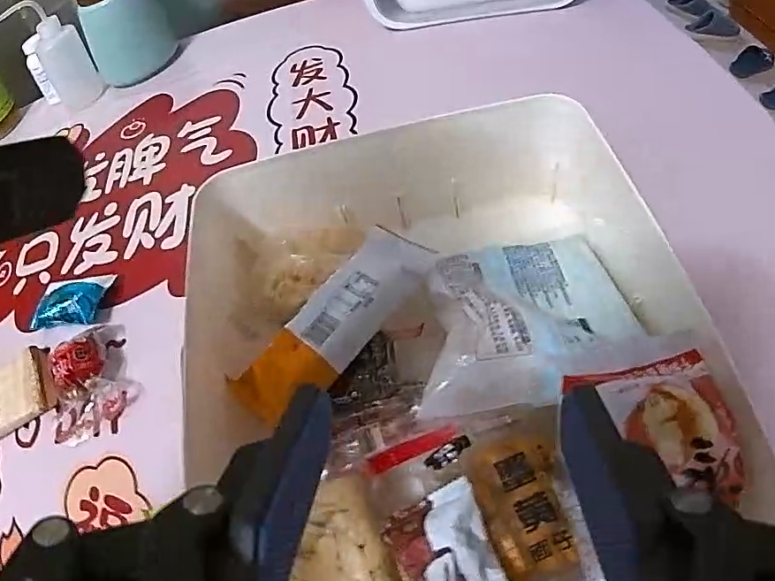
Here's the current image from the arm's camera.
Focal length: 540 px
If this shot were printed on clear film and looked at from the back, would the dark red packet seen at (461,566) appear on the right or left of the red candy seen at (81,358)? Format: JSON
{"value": "left"}
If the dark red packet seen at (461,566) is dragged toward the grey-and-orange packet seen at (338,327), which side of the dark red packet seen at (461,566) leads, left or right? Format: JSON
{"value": "left"}
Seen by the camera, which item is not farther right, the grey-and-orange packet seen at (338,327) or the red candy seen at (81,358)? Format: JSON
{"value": "the red candy"}
